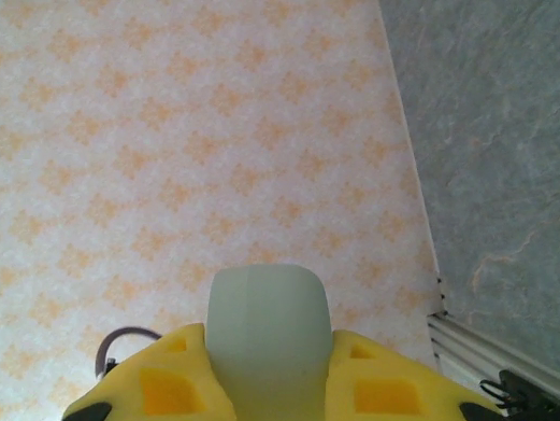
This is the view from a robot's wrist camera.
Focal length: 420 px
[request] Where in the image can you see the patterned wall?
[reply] (x=149, y=131)
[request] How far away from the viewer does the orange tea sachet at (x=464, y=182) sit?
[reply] Can't see any orange tea sachet.
